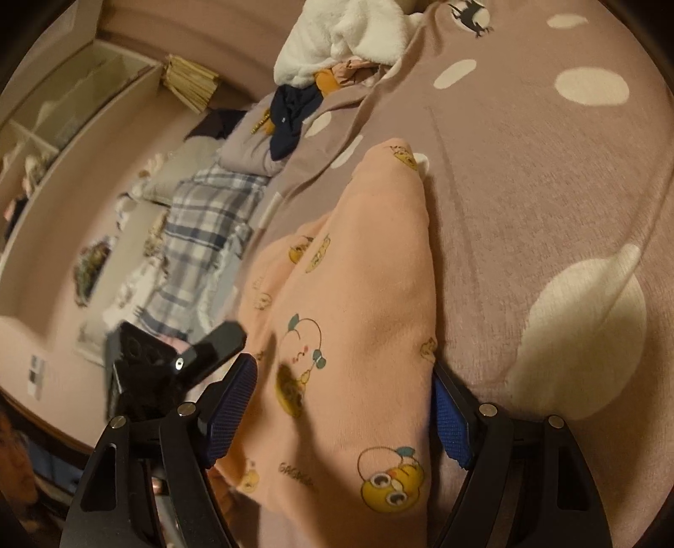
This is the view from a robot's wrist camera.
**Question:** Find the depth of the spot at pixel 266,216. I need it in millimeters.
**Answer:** Estimated at 435 millimeters.

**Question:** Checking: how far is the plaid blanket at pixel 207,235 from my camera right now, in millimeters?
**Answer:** 647 millimeters.

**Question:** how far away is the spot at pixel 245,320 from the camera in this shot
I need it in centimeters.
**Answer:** That's 19.1 centimeters.

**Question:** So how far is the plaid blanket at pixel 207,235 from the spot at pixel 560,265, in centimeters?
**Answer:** Roughly 74.0 centimeters in a straight line.

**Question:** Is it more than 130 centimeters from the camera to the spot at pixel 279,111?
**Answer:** no

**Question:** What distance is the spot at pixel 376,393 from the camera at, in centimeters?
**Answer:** It's roughly 8.7 centimeters from the lens.

